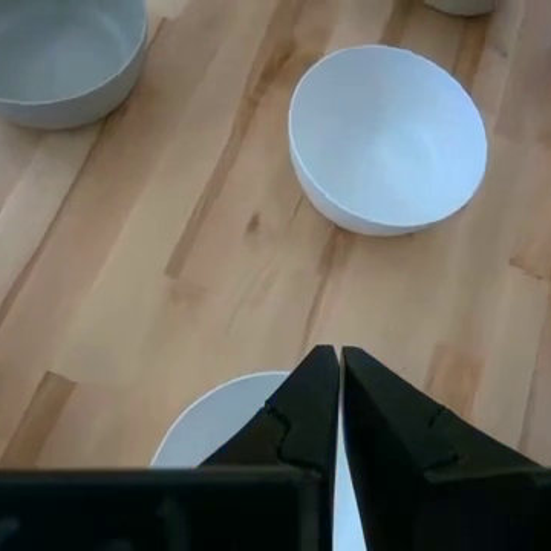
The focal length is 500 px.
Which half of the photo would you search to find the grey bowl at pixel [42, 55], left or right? left
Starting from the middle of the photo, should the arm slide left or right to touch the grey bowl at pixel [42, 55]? left
